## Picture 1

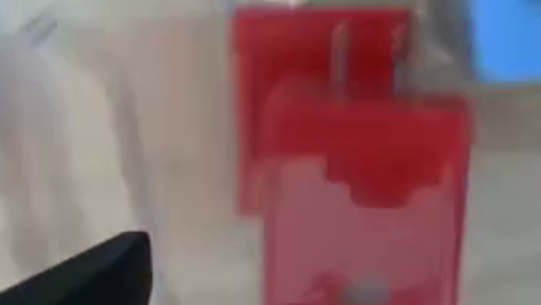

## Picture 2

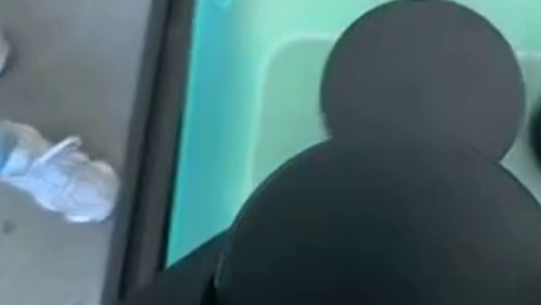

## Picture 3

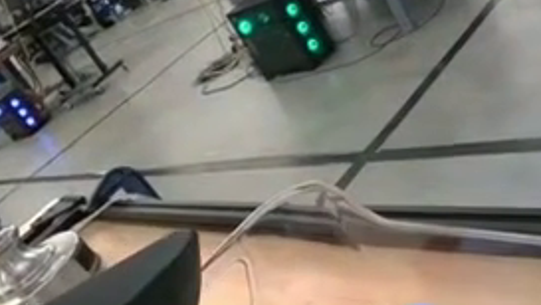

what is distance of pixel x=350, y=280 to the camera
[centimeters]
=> 41.7 centimetres
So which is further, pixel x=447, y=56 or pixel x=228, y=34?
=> pixel x=228, y=34
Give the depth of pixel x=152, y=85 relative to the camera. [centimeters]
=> 525.3 centimetres
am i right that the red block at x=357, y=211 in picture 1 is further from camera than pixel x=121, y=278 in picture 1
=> yes
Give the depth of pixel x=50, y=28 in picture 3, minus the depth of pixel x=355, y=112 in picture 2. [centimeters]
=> 531.9 centimetres
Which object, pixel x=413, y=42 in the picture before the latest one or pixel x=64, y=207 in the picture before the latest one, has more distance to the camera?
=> pixel x=64, y=207 in the picture before the latest one
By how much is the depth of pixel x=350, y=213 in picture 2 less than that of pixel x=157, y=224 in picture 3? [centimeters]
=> 59.3 centimetres
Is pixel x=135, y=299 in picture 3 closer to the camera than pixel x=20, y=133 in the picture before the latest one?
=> yes
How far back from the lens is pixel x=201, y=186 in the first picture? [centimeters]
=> 20.5 centimetres
